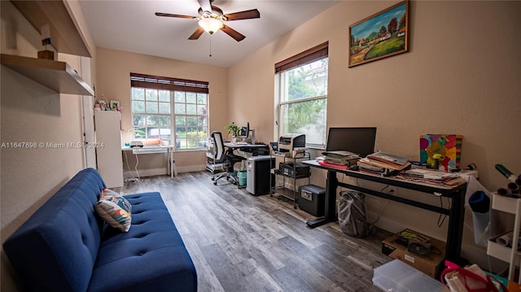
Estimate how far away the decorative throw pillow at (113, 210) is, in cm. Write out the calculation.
Edge pixels: (95, 204), (131, 222)
Real size ≈ 27.9 cm
Size in pixels = √((131 - 95)² + (222 - 204)²) = 40 px
Focal length ≈ 210 px
Distance from the camera = focal length · real size / size in pixels = 210 · 27.9 / 40 = 146.5 cm
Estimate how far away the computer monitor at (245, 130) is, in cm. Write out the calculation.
Edge pixels: (247, 122), (246, 138)
Real size ≈ 36.5 cm
Size in pixels = √((247 - 246)² + (138 - 122)²) = 16 px
Distance from the camera = focal length · real size / size in pixels = 210 · 36.5 / 16 = 479.1 cm
